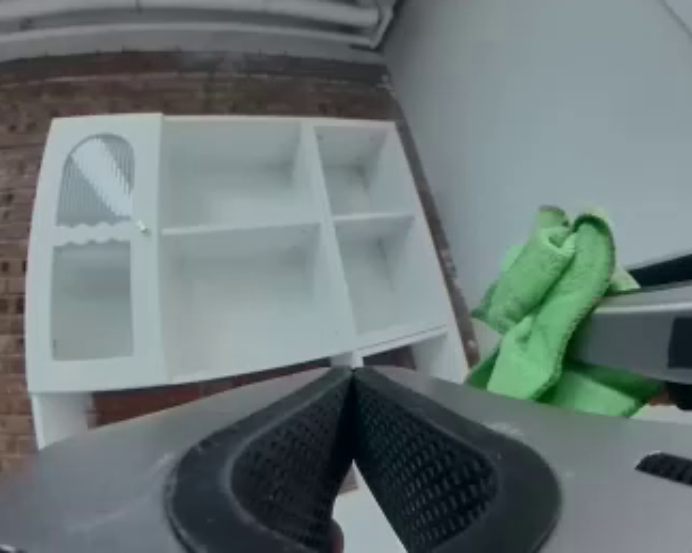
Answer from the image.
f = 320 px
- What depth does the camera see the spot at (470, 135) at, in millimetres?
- 1099 millimetres
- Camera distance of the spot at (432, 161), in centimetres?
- 132.4 centimetres
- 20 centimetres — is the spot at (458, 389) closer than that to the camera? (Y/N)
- Y
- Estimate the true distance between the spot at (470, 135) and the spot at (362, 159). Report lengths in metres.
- 0.431 metres
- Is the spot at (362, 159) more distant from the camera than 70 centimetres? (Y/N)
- Y
